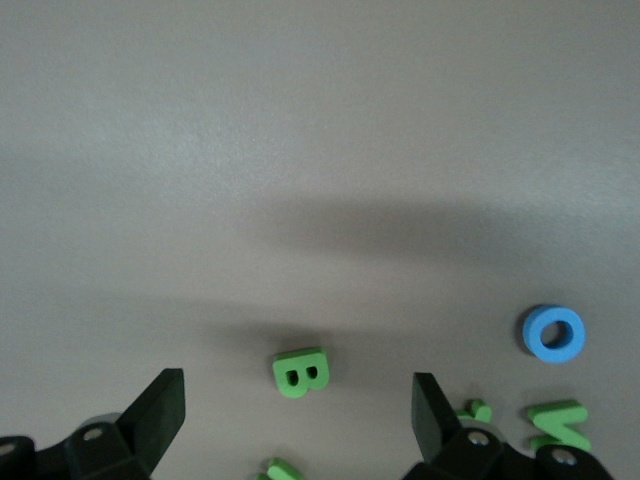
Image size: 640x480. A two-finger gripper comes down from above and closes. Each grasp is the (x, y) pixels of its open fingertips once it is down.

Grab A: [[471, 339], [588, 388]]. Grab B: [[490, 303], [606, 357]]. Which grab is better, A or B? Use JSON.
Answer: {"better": "B", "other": "slips"}

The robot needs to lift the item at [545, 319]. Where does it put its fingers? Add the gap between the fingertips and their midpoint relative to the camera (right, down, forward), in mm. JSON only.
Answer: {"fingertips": [[522, 368], [576, 292]], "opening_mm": 54, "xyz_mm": [133, 51, 226]}

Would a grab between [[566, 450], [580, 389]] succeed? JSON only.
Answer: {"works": true}

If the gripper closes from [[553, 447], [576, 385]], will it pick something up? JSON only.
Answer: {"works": true}

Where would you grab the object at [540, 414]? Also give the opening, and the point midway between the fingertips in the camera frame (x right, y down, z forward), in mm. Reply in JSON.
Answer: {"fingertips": [[547, 448], [575, 382]], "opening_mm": 46, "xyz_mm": [145, 104, 234]}

